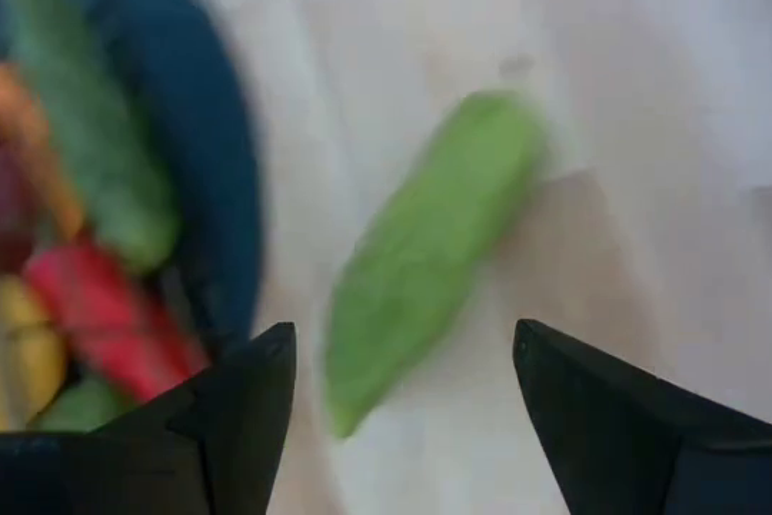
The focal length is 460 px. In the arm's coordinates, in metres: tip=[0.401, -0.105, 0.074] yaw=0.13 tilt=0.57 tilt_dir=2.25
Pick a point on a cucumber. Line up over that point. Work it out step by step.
Cucumber: at (422, 272)
Spot straight below the gripper: (439, 337)
Gap right in the image ≈ -0.003 m
Gap up in the image ≈ 0.021 m
Image right, in the arm's axes = (cos(yaw), sin(yaw)) = (cos(0.13), sin(0.13)) = (0.992, 0.130)
Image up, in the arm's axes = (-sin(yaw), cos(yaw)) = (-0.130, 0.992)
Move = gap right × image right + gap up × image up = -0.003 × (0.992, 0.130) + 0.021 × (-0.130, 0.992) = (-0.006, 0.020) m
Target = tip + move = (0.401, -0.105) + (-0.006, 0.020) = (0.395, -0.085) m
Length of the move = √((-0.006)² + 0.020²) = 0.021 m
Lined up before moving (within 0.02 m)? 0.021 ≥ 0.02, so no
